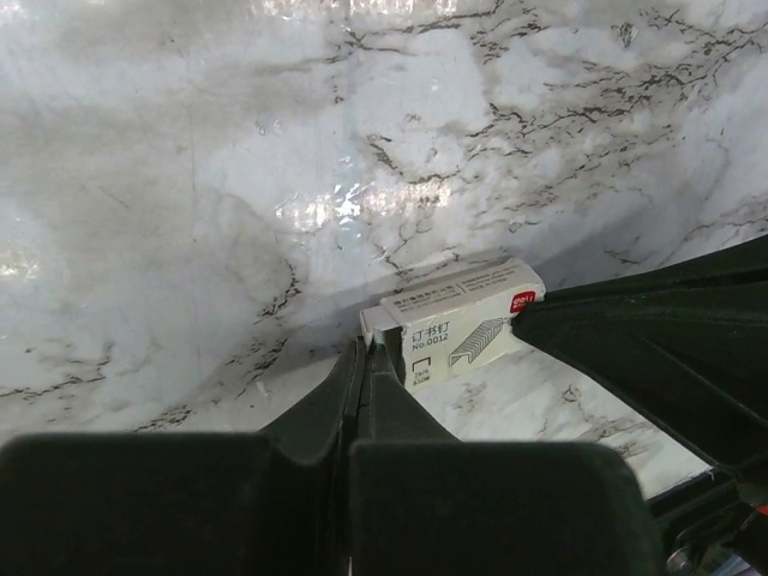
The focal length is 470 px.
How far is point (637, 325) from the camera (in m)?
0.141
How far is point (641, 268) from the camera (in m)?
0.205
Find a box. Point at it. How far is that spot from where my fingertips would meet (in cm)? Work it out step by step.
Where the fingertips would meet: pixel (367, 353), depth ≈ 14.9 cm
Box: pixel (441, 329), depth ≈ 14.9 cm
Ahead = object depth − fingertip depth = 14.9 − 14.9 = 0.0 cm
Right of the fingertips ≈ 2.3 cm
Down from the fingertips ≈ -0.7 cm
Distance = √(ahead² + right² + down²) = √(0.0² + 2.3² + (-0.7)²) = 2.4 cm
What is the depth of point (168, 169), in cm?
11.3
